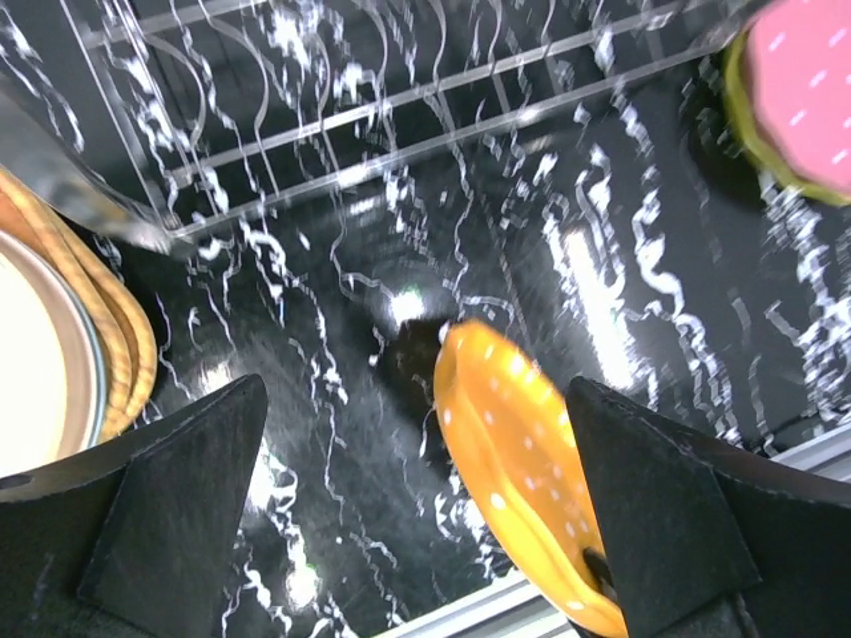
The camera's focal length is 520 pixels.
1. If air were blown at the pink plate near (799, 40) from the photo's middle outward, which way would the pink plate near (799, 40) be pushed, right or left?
Right
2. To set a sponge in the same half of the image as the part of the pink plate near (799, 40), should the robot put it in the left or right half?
Right
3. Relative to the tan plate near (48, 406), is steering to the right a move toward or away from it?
Away from
